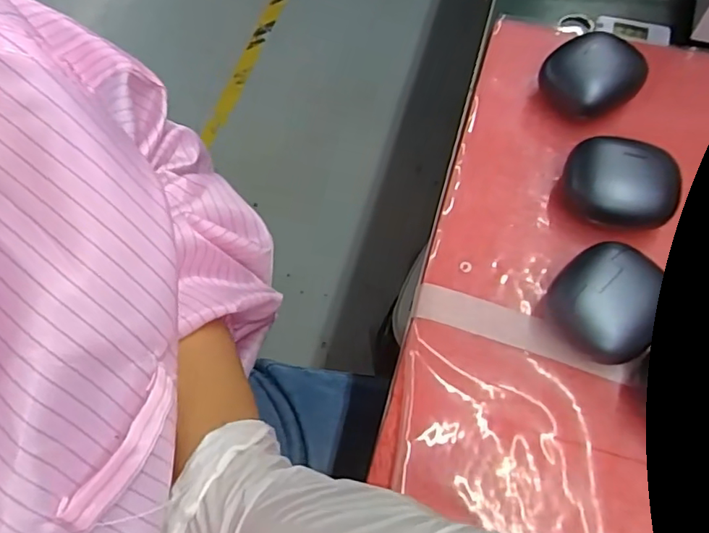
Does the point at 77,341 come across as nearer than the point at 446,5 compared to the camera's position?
Yes

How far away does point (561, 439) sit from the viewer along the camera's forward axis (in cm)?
25.4

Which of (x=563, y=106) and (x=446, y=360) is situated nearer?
(x=446, y=360)

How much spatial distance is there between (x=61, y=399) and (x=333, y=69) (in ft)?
6.28

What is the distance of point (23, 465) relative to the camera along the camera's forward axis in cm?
13.4

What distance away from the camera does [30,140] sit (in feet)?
0.45

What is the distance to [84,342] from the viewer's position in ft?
0.46

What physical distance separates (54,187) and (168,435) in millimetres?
76

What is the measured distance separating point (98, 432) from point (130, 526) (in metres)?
0.03

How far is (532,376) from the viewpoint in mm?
266

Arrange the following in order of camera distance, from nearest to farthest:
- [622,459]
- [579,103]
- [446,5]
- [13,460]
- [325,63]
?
[13,460], [622,459], [579,103], [446,5], [325,63]

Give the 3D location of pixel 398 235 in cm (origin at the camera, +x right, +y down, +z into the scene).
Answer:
(9.7, -6.8, 122.7)

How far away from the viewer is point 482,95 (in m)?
0.35

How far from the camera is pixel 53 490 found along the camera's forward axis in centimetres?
13.8

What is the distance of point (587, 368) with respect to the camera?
0.27 metres

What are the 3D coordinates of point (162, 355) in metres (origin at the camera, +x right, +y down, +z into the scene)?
(-0.054, 0.025, 0.156)

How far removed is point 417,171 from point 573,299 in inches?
40.02

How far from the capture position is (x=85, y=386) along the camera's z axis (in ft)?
0.47

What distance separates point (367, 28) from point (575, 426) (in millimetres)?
1790

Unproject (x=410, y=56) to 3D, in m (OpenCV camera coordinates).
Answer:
(0.178, -0.666, 1.763)

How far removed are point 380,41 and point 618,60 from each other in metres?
1.62

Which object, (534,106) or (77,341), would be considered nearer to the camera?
(77,341)

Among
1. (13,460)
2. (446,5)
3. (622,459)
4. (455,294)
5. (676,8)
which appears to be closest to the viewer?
(13,460)
